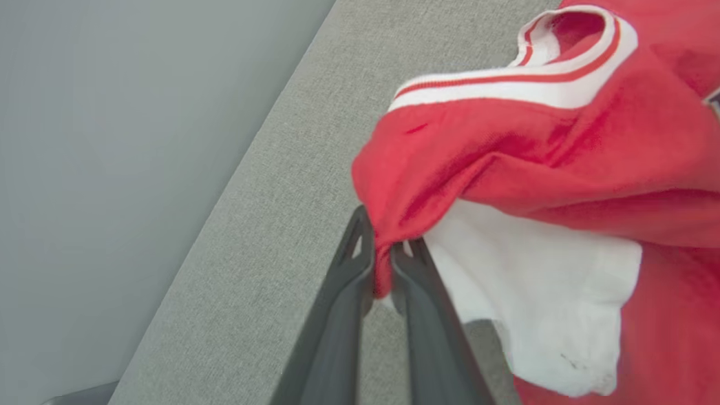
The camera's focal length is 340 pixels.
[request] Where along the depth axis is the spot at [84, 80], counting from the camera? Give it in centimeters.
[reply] ~33.1 cm.
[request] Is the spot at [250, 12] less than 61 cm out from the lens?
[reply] Yes.
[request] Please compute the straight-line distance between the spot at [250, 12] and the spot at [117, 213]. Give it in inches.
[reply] ~12.4 in.
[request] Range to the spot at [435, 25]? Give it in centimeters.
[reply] ~26.1 cm.
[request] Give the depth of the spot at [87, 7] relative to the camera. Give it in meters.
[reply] ~0.300 m.
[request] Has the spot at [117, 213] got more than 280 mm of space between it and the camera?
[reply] Yes.
